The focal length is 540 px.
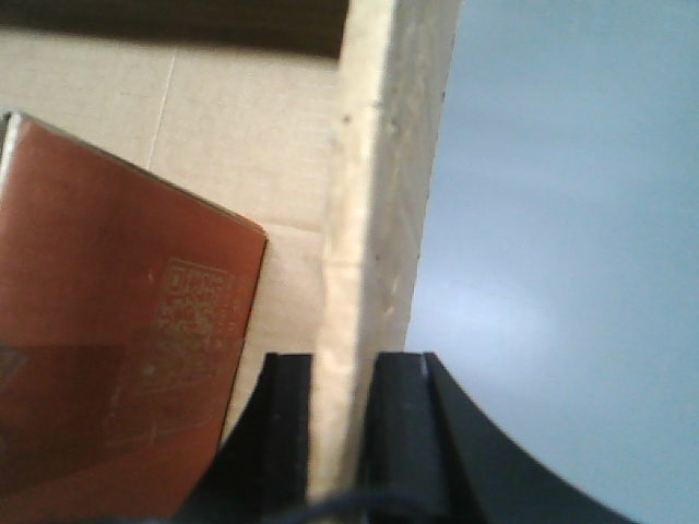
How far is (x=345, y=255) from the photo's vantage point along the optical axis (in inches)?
3.64

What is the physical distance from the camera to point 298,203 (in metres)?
0.276

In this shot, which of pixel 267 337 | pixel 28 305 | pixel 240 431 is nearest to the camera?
pixel 240 431

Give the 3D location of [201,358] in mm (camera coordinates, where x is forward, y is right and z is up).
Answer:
(234, -64, -50)

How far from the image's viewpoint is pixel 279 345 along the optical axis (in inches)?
10.57

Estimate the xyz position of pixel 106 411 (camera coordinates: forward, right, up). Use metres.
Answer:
(0.180, -0.081, -0.055)

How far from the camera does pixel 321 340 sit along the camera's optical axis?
0.093 m

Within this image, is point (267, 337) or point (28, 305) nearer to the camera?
point (28, 305)

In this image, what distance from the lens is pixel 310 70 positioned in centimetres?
28.3

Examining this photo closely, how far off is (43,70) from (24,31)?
1.24 inches

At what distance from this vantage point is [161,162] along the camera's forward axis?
0.949 feet

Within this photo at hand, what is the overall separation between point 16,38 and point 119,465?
0.862ft

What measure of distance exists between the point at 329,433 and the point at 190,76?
9.92 inches

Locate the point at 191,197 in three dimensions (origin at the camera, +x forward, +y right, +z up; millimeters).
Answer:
(207, -60, 18)

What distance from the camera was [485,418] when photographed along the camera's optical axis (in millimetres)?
89

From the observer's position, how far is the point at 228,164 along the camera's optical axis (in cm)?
28.3

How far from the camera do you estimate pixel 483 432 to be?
0.273 ft

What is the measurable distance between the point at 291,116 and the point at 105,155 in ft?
0.445

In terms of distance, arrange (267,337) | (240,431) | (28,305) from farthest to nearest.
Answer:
1. (267,337)
2. (28,305)
3. (240,431)

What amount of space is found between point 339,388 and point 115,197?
0.362 feet

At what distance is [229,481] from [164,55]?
276 mm

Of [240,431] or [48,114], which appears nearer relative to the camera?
[240,431]

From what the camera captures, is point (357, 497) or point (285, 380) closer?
point (357, 497)
